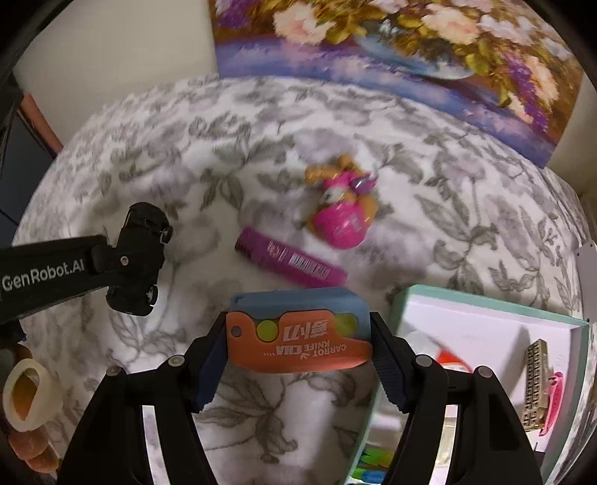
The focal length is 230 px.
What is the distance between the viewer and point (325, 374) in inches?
5.14

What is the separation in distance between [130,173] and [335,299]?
0.278 meters

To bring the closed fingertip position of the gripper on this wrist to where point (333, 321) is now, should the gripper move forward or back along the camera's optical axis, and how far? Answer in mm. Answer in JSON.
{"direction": "back", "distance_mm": 29}

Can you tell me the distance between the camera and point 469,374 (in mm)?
63

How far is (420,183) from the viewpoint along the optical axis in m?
0.179

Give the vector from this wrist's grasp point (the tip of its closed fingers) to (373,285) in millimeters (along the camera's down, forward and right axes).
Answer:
(-17, 20, 51)

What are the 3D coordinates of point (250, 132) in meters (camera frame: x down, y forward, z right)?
(-0.132, 0.216, -0.050)

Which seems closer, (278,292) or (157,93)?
(278,292)

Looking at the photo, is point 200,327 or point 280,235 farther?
point 280,235

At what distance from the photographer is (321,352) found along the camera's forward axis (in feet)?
0.315

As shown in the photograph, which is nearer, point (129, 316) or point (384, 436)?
point (384, 436)

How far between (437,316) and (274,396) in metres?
0.122

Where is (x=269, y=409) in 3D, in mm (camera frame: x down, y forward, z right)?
(98, 123, -18)

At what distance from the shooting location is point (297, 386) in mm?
128

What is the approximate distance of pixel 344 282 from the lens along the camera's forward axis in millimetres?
147

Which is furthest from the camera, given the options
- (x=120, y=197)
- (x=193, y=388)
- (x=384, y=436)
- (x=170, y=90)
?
(x=170, y=90)

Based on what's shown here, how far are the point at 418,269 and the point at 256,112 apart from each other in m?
0.241

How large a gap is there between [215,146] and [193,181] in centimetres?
5.1

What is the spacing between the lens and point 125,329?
145 millimetres

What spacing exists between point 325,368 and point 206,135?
25.8 centimetres

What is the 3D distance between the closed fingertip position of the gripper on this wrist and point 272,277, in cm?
3.9

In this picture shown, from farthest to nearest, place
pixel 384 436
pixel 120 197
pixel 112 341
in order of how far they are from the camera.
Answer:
pixel 120 197 > pixel 112 341 > pixel 384 436

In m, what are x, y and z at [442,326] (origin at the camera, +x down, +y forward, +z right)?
(0.049, 0.132, 0.102)

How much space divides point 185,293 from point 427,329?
0.175 m

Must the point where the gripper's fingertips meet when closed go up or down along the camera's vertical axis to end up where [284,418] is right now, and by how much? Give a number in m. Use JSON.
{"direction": "down", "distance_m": 0.067}

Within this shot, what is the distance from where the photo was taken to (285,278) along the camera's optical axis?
155mm

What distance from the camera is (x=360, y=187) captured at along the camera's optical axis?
0.151 meters
